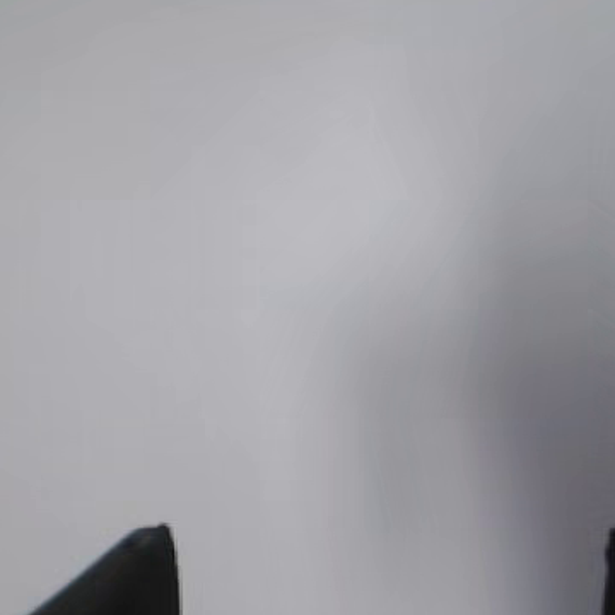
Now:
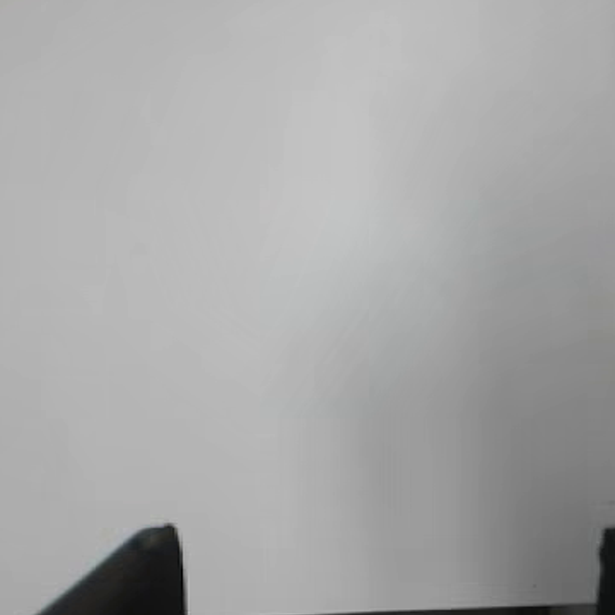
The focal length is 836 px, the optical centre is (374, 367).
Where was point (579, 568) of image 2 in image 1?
out of view
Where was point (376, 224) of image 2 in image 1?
out of view
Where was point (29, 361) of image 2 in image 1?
out of view
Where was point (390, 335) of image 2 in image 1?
out of view
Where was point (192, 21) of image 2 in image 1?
[261, 573]
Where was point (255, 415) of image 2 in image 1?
out of view
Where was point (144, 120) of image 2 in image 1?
out of view
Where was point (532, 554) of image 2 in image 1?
out of view
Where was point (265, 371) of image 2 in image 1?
out of view
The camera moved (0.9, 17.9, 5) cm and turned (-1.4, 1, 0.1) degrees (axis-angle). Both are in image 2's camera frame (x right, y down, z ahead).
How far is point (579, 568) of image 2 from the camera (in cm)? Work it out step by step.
Same point in image 1: out of view, so can't triangulate
Depth: about 30.1 cm
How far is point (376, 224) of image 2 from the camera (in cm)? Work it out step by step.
Same point in image 1: out of view, so can't triangulate
Depth: about 27.5 cm
